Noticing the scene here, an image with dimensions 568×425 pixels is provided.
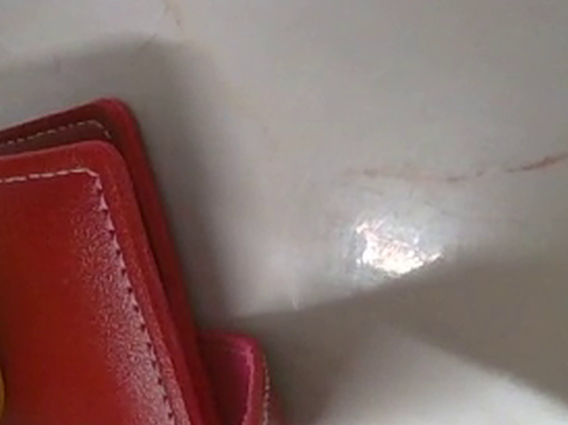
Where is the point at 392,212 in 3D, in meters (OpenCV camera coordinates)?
(0.015, 0.000, 0.110)

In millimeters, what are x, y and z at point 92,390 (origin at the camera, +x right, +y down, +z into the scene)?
(-31, 29, 130)

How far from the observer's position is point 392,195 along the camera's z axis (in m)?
0.11

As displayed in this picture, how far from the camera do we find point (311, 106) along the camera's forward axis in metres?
0.11

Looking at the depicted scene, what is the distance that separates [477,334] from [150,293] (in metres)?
0.05

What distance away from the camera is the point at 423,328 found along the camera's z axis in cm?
11.3

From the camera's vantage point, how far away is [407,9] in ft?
0.33

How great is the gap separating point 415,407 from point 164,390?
0.122ft

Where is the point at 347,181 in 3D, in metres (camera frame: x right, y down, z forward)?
(0.009, -0.004, 0.113)

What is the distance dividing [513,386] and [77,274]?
65 mm

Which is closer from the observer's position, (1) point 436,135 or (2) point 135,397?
(1) point 436,135

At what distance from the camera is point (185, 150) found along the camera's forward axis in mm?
127

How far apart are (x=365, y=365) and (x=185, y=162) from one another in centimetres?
4.2

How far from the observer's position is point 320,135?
11.3 centimetres

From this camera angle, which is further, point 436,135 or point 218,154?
point 218,154

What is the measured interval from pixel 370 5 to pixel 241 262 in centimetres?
4.5

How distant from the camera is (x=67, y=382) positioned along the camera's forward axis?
134mm

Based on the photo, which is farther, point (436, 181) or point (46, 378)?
point (46, 378)

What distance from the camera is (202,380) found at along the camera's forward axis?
126mm

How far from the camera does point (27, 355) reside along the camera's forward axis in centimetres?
13.8

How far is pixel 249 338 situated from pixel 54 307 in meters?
0.03
